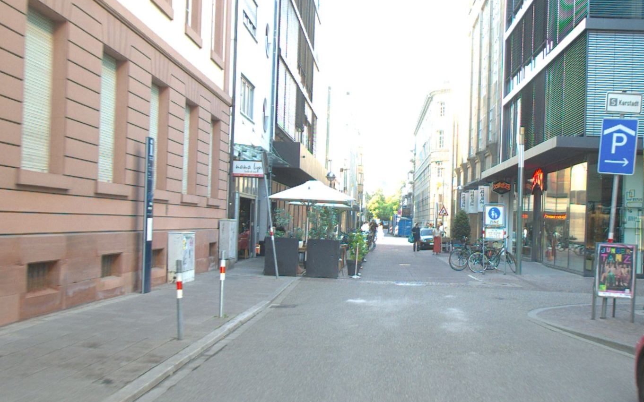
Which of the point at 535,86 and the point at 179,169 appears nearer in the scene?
the point at 179,169

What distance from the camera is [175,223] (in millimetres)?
17405

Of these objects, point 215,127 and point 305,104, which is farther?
point 305,104

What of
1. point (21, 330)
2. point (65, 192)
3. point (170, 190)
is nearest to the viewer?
point (21, 330)

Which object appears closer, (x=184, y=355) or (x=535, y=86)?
(x=184, y=355)

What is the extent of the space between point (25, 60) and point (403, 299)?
875cm

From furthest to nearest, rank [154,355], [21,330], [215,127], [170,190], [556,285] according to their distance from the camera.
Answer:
[215,127]
[556,285]
[170,190]
[21,330]
[154,355]

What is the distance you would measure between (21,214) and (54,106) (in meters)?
2.03

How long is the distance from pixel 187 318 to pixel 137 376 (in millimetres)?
4284

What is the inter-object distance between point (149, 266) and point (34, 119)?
442 cm

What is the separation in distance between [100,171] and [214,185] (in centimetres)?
935

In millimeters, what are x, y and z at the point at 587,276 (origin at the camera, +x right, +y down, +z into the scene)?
(8427, 2275, 23757)

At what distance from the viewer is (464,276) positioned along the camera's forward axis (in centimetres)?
2377

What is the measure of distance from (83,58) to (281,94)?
21643 millimetres

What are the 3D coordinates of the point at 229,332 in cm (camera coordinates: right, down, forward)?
(-130, 176, 1080)

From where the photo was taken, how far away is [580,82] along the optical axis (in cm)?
2480

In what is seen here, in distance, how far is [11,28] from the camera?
9.67 m

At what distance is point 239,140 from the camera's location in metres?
25.1

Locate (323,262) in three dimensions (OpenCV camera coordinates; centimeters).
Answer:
(5, 159, 2067)

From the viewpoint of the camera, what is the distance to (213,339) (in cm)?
990

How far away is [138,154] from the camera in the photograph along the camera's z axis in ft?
48.2

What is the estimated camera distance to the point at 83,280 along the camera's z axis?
39.5 ft

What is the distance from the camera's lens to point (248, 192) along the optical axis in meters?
27.3
